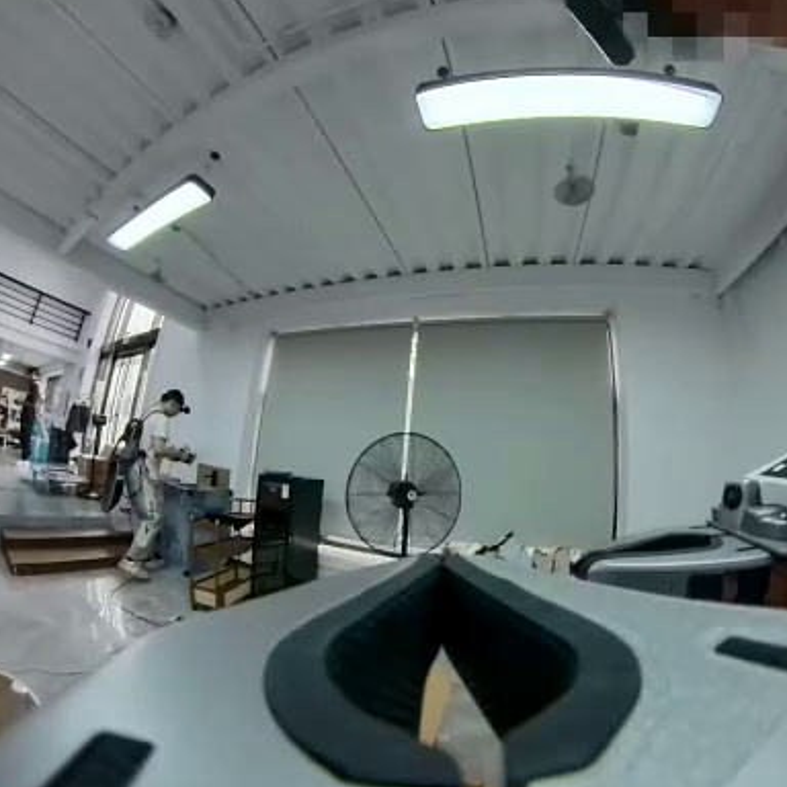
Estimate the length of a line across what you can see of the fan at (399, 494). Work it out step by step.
Actual size ≈ 73.4 cm
Endpoints: (347, 494), (460, 494)
Apparent size = 460 - 347 = 113 px
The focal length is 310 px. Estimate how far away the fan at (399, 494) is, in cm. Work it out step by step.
Distance = focal length × actual size / apparent size = 310 × 73.4 / 113 = 201.4 cm
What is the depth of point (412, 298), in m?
2.743
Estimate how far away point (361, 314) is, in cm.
295.6
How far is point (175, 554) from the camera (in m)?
2.174
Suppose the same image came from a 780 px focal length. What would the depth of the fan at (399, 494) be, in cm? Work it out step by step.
Distance = focal length × actual size / apparent size = 780 × 73.4 / 113 = 506.7 cm
